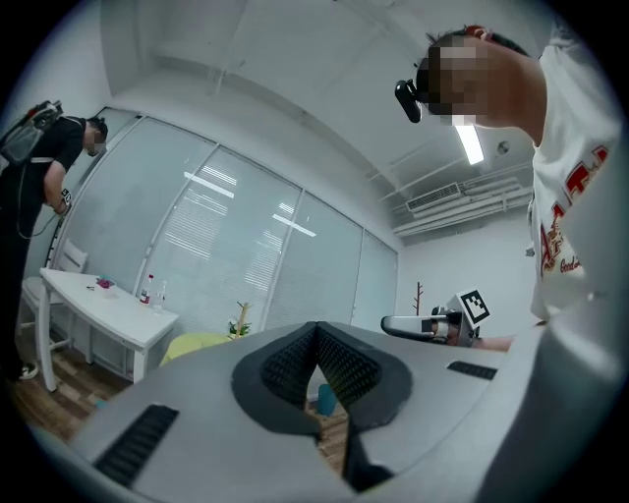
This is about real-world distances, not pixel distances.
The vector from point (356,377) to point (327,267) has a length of 1.67 m.
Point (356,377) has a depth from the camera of 0.06 m.
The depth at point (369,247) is 2.21 m.
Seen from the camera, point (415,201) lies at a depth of 2.16 m.
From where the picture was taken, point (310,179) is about 1.81 m away.
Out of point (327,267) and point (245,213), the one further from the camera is point (327,267).
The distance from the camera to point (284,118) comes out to 1.78 m.
